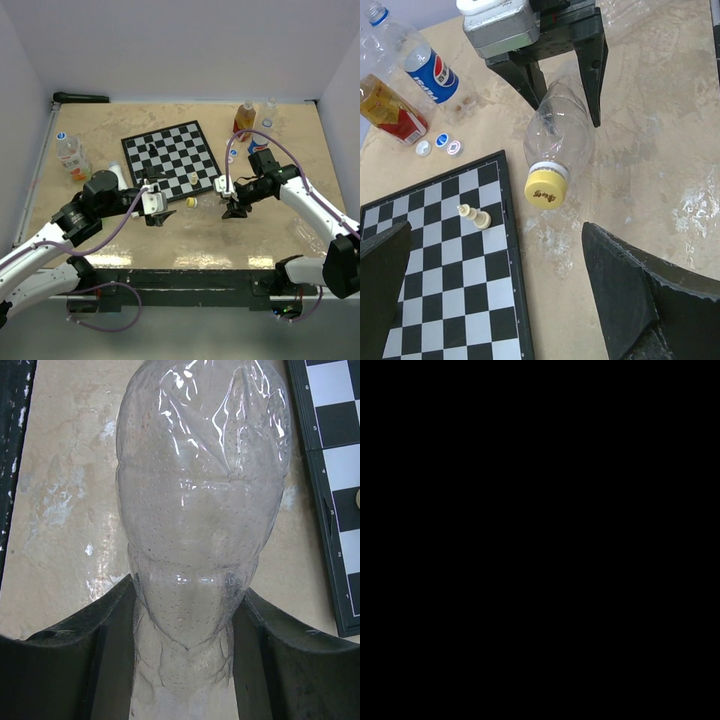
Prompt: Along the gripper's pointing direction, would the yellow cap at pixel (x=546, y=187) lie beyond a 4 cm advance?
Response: yep

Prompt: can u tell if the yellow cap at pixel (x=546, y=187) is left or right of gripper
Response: right

